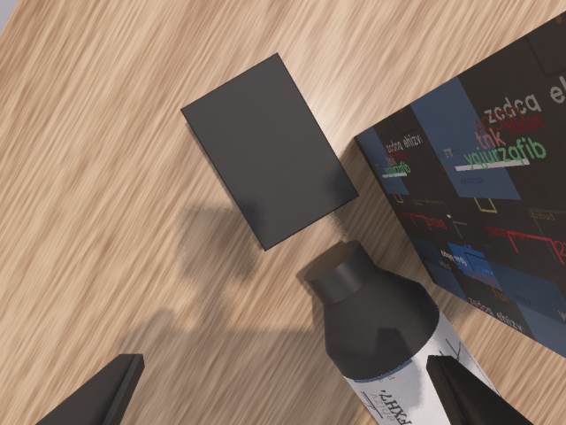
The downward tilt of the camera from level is 86°.
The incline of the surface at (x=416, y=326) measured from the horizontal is 26°.
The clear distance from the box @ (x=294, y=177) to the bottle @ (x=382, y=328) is 1.7 cm.
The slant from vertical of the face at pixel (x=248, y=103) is 90°.
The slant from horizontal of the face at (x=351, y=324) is 42°.
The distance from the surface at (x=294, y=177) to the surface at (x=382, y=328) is 7.4 cm.
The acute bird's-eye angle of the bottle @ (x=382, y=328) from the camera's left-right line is 54°.
